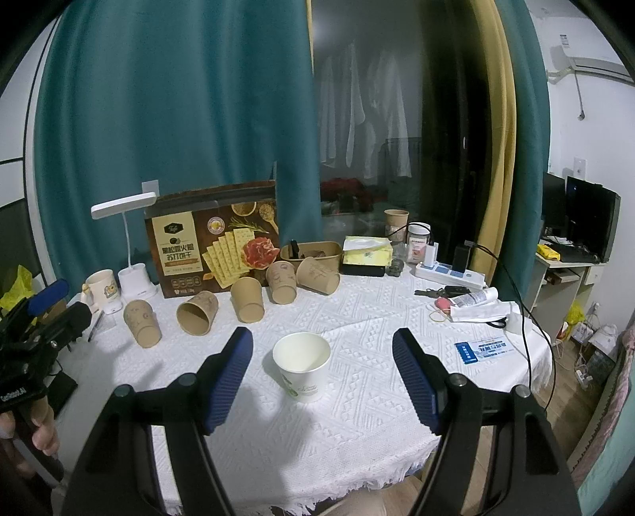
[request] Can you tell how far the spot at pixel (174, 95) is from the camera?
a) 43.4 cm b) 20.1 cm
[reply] a)
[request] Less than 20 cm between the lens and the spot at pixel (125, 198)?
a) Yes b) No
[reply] b)
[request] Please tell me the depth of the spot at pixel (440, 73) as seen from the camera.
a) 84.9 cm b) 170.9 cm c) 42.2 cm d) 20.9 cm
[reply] a)
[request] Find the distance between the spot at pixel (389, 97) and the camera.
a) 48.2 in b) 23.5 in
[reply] a)
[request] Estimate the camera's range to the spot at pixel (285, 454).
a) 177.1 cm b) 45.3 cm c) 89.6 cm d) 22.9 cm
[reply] d)
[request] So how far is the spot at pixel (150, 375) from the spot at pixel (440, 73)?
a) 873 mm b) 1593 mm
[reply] b)
